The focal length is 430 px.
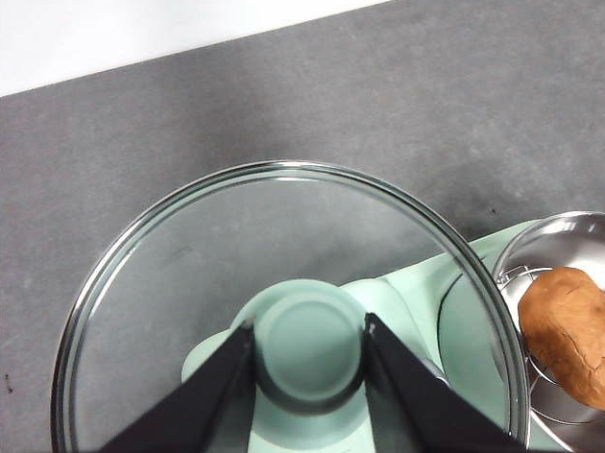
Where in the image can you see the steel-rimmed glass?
(283, 226)

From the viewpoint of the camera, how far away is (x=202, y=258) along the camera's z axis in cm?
37.7

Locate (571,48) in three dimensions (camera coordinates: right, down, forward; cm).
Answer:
(32.5, -21.5, 52.2)

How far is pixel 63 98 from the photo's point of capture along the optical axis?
45.4cm

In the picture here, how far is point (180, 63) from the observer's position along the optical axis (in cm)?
47.9

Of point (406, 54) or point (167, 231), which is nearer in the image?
point (167, 231)

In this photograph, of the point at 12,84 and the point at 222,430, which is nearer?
the point at 222,430

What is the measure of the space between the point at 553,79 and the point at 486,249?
27.8cm

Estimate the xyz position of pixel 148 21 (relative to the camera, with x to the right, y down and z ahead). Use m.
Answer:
(-0.150, -0.200, 0.430)

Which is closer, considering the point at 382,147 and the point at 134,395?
the point at 134,395

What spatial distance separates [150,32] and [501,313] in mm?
430

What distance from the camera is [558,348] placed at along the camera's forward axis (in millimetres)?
270

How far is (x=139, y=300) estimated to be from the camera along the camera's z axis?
15.15 inches

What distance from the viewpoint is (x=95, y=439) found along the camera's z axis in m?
0.34

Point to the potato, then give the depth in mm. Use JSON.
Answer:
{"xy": [568, 335], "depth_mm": 264}

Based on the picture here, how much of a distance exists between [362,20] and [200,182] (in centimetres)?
43.4

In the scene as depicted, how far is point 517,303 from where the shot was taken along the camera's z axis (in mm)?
291

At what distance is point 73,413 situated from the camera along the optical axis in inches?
5.57

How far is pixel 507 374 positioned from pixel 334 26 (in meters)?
0.46
